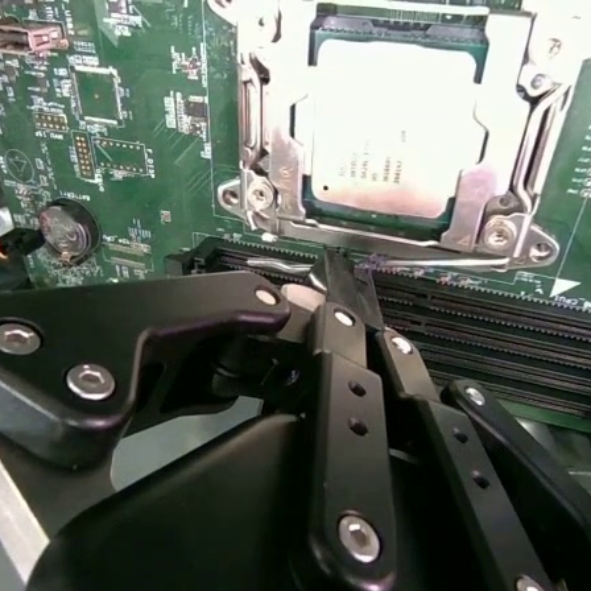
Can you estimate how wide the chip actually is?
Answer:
4.4 cm
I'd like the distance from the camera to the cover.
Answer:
14.5 cm
